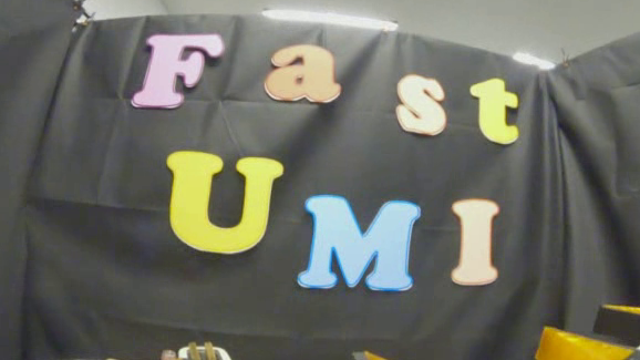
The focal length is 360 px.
[request] I'm trying to tell which is farther from the camera, point (515, 76) or point (32, 156).
[reply] point (515, 76)
[request] In this picture, how far from the camera is point (480, 324), in cm?
[reply] 89.2 centimeters
[request] If I'm looking through this camera, how far away is point (244, 286), in cm?
[reply] 83.9 centimeters
[request] Report the depth value at point (488, 339). [cm]
[reply] 89.0 centimeters
[request] If I'm looking through this camera, how far away is point (393, 315), in cm?
[reply] 87.0 centimeters
[request] What's the distance from my viewpoint to point (350, 286), in cm?
[reply] 86.9 centimeters
